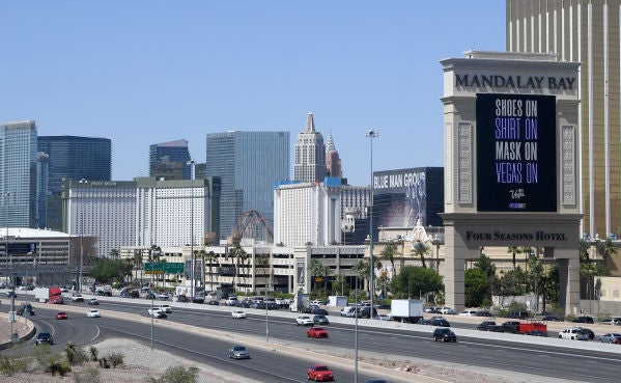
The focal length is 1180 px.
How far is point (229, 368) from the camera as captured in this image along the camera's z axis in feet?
257

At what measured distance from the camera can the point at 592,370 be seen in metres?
74.5

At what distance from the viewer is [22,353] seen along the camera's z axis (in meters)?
79.4

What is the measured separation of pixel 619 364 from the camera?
7884cm

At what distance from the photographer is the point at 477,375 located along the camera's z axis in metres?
71.2

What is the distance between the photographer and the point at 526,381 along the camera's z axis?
6801cm

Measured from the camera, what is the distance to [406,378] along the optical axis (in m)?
70.2

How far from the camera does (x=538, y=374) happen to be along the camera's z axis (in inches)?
2823

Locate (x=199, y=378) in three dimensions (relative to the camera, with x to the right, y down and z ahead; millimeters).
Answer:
(-6611, 11155, 70902)

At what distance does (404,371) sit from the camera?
7245cm
